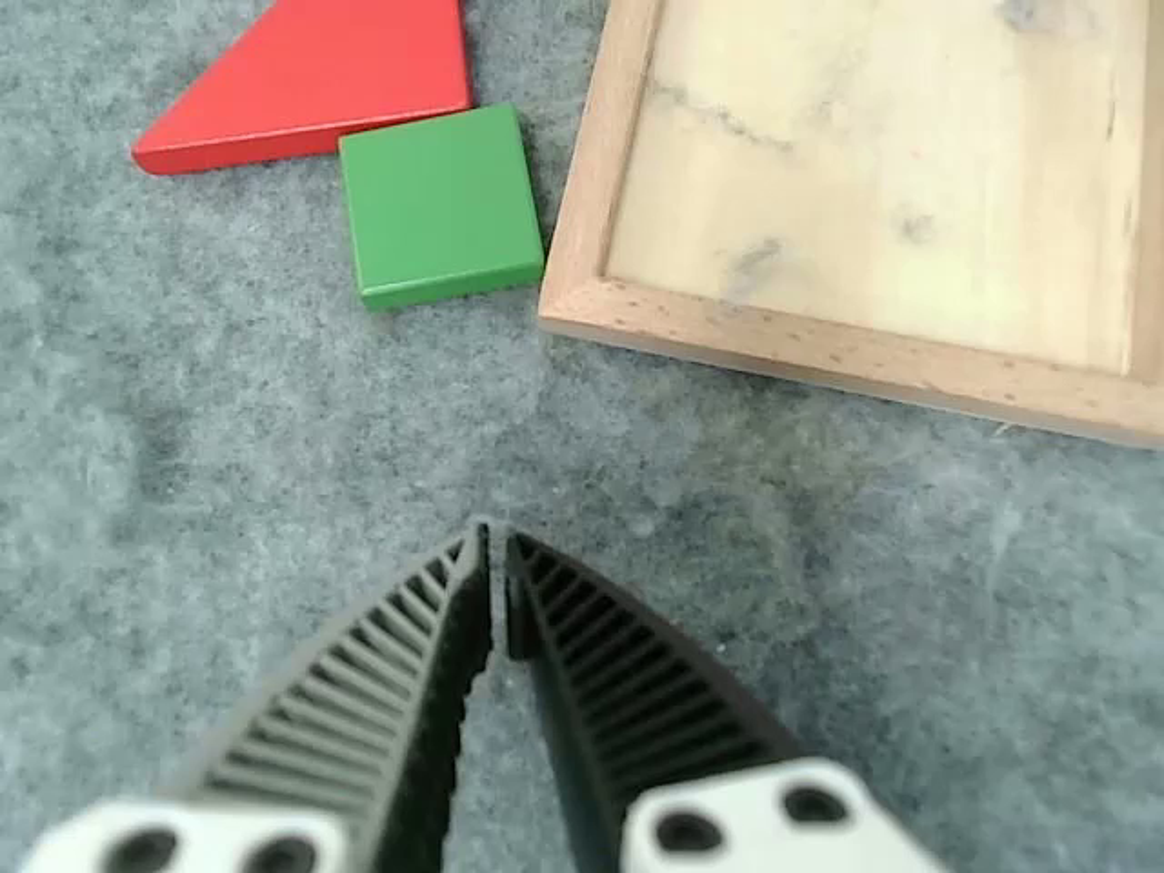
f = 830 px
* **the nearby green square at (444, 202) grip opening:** 37 millimetres.
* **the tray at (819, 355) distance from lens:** 156 millimetres.
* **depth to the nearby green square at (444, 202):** 166 millimetres.
